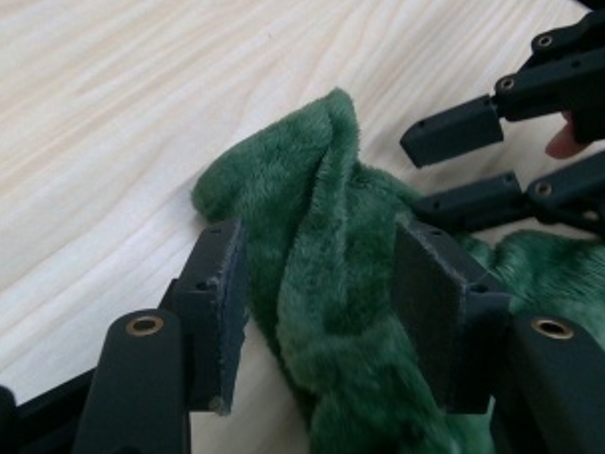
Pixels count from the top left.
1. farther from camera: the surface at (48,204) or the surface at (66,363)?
the surface at (48,204)
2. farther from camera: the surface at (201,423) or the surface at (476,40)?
the surface at (476,40)
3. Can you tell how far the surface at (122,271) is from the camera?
~6.5 in
